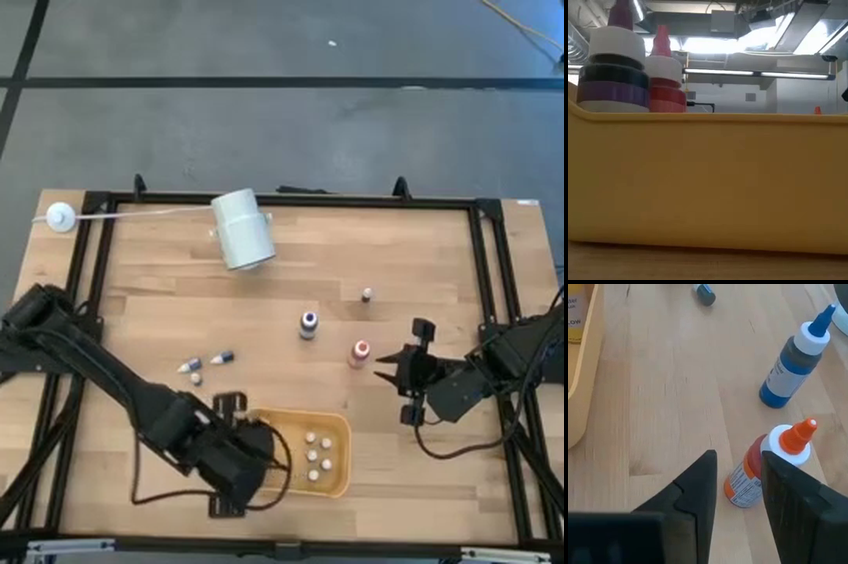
how far should the hand go to the side and up or down to be in front of the blue-capped bottle at (795, 358)
Measure in cm.
The offset is 6 cm to the right and 3 cm up.
Is the pointing axis of your fingers within 2 cm of the orange-capped red bottle at (748, 472)? (Y/N)
N
Need depth of the blue-capped bottle at (795, 358) from the camera. Measure in cm.
It's about 22 cm away.
Forward distance along the approach axis, fingertips to the orange-capped red bottle at (748, 472), in cm?
5 cm from the fingertips.
